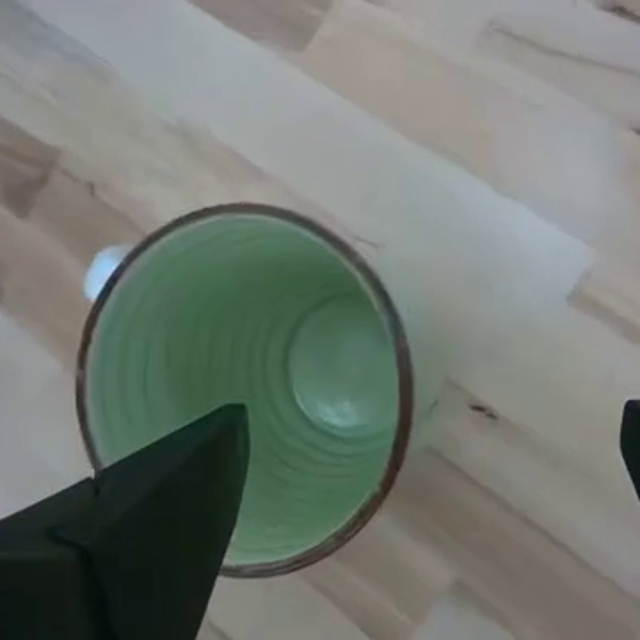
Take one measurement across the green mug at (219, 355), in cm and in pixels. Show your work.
Real span ≈ 8.7 cm
Edge pixels: (111, 265), (386, 493)
Span in pixels = √((386 - 111)² + (493 - 265)²) = 357 px
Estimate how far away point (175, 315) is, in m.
0.165
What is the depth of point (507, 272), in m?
0.222
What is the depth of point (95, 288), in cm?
27.1
